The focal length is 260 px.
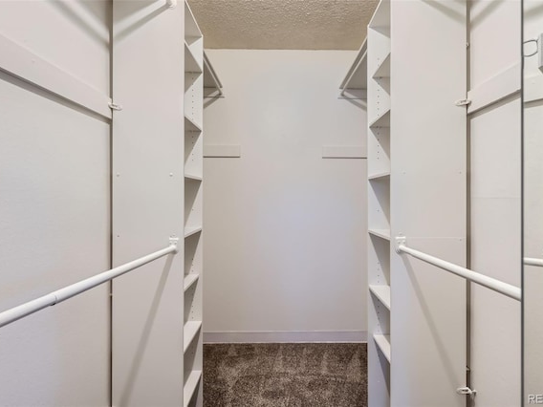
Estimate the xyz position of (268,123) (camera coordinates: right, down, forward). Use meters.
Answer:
(-0.02, -0.66, 2.15)

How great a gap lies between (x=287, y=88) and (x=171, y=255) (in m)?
1.62

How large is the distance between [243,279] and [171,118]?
139cm

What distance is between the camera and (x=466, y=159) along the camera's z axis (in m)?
1.18

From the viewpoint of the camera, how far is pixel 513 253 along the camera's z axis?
0.95 m

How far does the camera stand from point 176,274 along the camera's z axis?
49.5 inches

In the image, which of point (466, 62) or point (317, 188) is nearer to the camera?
point (466, 62)

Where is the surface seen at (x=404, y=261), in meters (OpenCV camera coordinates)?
(0.62, 0.27, 1.18)

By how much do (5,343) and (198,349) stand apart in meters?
0.91

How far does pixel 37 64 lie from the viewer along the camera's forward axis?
0.87 m

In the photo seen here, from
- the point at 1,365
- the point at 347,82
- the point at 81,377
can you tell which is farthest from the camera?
the point at 347,82

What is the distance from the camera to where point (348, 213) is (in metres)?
2.14

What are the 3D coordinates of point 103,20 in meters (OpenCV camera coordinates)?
(-0.76, -0.83, 1.23)

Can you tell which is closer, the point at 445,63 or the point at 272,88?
the point at 445,63

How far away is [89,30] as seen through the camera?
1.13 m

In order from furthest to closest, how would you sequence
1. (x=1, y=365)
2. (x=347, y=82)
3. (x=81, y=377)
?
(x=347, y=82) → (x=81, y=377) → (x=1, y=365)

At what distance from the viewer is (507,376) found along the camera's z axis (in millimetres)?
981

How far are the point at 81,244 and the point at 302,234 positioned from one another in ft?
4.86

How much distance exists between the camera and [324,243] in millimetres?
2142

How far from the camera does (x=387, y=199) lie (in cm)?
148

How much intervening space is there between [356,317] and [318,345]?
377 millimetres

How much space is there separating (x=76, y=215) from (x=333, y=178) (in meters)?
1.70

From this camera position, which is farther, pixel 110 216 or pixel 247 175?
pixel 247 175
